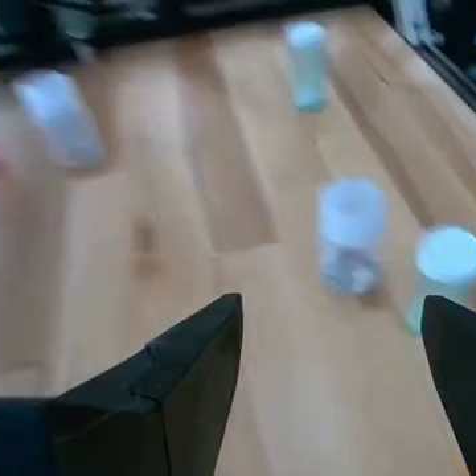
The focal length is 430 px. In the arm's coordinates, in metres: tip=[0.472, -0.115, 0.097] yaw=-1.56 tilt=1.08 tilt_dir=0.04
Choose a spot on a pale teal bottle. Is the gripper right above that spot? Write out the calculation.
Pale teal bottle: at (303, 33)
Where the gripper would land: (340, 446)
Gap right in the picture: about -0.011 m
Gap up in the picture: about 0.261 m
Picture right, in the arm's axes = (cos(yaw), sin(yaw)) = (cos(-1.56), sin(-1.56)) = (0.011, -1.000)
Picture up, in the arm's axes = (-sin(yaw), cos(yaw)) = (1.000, 0.011)
Move = gap right * picture right + gap up * picture up = -0.011 * (0.011, -1.000) + 0.261 * (1.000, 0.011) = (0.261, 0.014) m
Goal = tip + move = (0.472, -0.115) + (0.261, 0.014) = (0.733, -0.101) m
Length of the move = sqrt(0.261^2 + 0.014^2) = 0.261 m
Lined up (within 0.02 m)? 0.261 >= 0.02, so no
